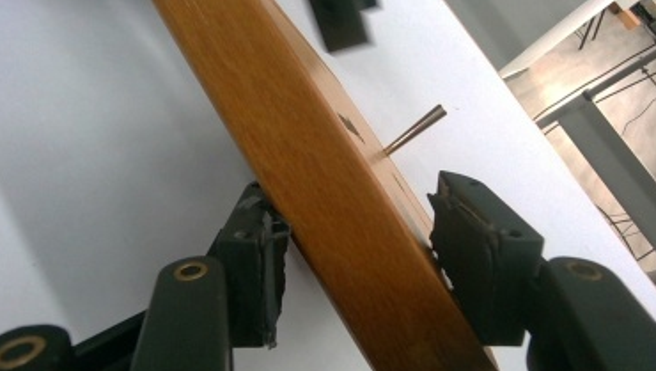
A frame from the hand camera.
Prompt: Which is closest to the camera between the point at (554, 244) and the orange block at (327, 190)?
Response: The orange block at (327, 190)

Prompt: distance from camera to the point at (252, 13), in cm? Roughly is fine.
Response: Roughly 8 centimeters

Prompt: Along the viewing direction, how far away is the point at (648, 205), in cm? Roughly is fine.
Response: Roughly 150 centimeters

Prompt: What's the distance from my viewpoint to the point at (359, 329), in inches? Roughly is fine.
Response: Roughly 3 inches

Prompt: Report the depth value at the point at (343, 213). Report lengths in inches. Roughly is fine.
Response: Roughly 3 inches

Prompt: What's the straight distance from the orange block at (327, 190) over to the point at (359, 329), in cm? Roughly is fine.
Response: Roughly 3 centimeters

